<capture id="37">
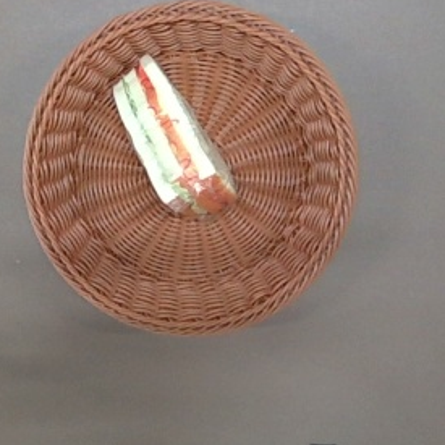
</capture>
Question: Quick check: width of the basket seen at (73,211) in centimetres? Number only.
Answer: 29.4

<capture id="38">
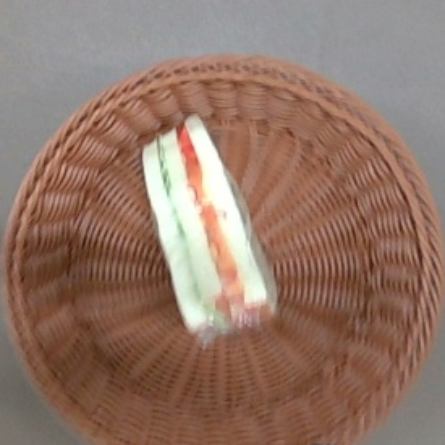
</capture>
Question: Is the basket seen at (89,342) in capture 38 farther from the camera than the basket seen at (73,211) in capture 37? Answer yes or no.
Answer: No

